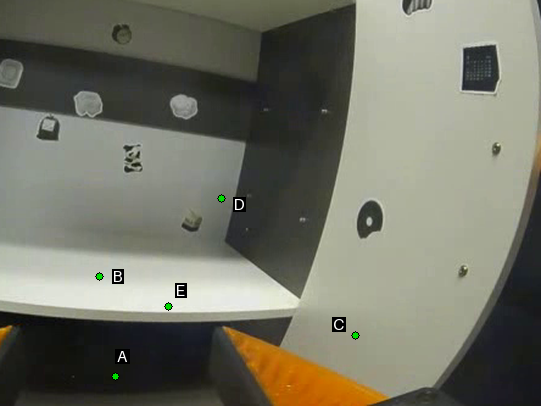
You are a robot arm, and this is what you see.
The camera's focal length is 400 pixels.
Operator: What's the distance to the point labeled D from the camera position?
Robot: 69 cm
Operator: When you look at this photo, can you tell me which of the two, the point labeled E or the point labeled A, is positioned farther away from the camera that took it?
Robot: the point labeled A
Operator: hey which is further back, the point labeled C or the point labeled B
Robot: the point labeled B
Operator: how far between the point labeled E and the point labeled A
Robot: 19 cm
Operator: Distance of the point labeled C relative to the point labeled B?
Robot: 29 cm
